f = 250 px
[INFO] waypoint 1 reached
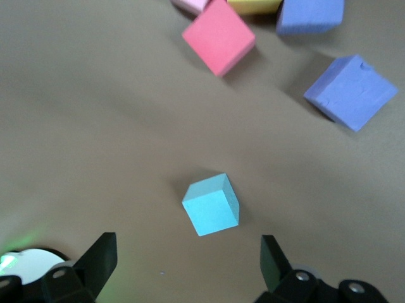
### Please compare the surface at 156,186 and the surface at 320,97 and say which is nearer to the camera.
The surface at 320,97

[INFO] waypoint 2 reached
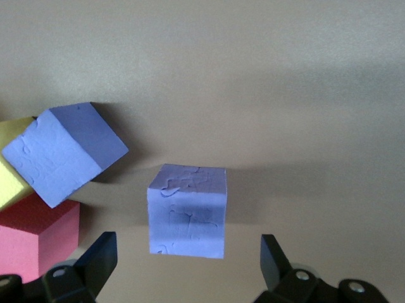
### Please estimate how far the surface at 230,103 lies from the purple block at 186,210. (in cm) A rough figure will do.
10 cm

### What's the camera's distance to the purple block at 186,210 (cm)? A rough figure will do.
19 cm

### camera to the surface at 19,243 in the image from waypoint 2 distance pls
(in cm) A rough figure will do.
21 cm

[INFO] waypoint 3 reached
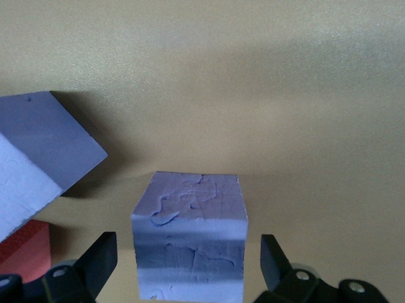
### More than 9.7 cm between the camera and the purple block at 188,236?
Yes

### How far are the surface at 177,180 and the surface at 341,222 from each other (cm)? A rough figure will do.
13 cm

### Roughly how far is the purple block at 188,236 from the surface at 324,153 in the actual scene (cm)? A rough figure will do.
11 cm

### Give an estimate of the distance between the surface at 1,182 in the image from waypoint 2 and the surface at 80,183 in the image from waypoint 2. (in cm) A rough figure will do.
6 cm

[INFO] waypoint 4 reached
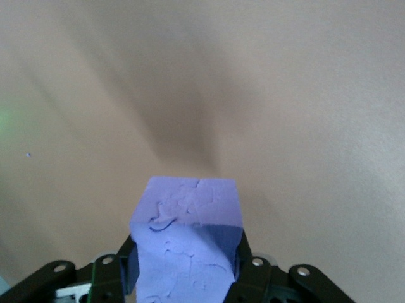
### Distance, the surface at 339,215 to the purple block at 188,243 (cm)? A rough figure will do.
18 cm

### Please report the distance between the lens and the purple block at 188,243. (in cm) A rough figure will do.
13 cm

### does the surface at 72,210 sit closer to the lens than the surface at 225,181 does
No

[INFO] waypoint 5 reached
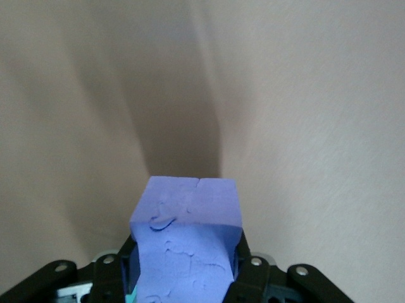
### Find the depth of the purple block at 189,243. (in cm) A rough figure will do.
13 cm

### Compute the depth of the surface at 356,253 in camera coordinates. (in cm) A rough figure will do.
23 cm

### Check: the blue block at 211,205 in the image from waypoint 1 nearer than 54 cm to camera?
Yes

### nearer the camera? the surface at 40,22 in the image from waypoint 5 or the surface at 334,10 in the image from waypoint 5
The surface at 334,10 in the image from waypoint 5

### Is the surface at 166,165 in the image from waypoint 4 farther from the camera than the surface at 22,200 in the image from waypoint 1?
No

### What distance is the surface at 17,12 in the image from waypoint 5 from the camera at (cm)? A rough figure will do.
21 cm

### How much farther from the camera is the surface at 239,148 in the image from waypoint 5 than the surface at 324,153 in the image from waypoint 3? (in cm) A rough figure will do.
4 cm

